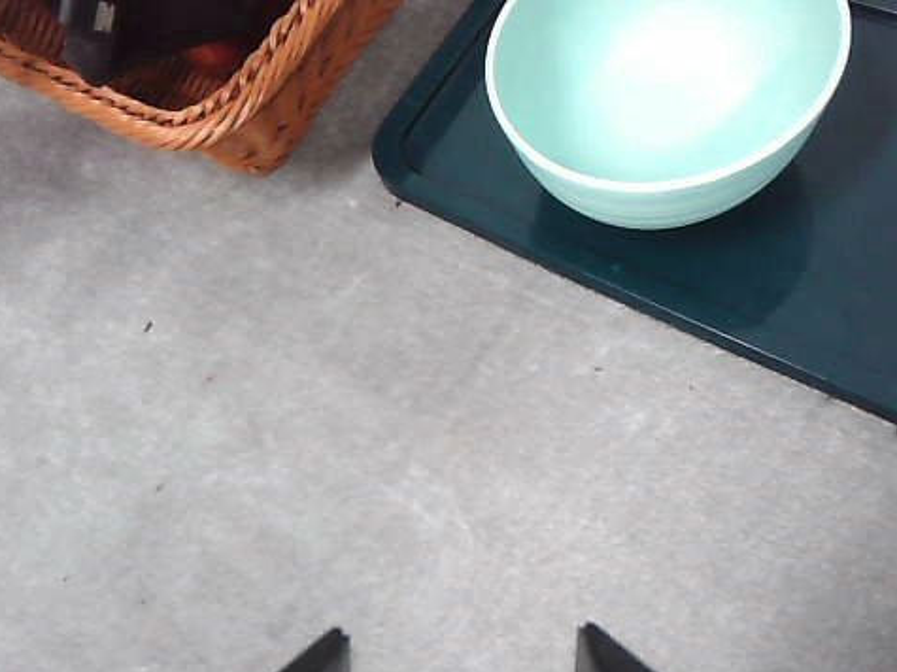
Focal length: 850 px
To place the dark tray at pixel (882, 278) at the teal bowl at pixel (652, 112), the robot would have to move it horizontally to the left in the image.
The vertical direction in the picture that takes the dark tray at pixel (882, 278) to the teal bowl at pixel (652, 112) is up.
